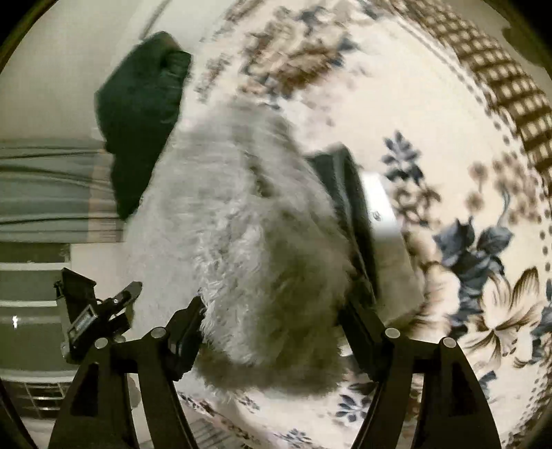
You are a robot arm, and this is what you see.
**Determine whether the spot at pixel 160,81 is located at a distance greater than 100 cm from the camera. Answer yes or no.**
No

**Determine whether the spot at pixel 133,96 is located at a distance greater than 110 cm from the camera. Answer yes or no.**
No

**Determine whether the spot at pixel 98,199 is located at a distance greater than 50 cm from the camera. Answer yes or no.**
Yes

